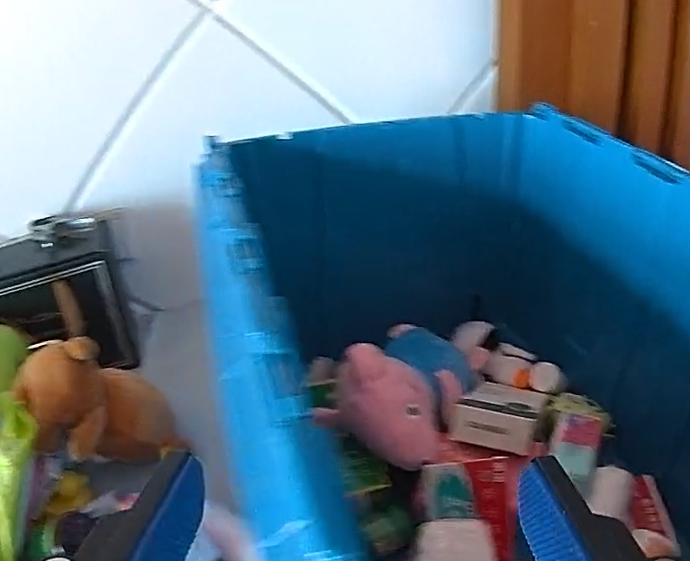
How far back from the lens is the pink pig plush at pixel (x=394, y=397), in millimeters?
465
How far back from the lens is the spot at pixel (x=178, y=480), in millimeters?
103
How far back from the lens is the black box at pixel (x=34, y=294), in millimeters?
585
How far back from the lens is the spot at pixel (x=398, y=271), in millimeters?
647
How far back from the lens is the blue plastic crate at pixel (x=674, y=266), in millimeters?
429
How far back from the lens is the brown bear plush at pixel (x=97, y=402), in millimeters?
479
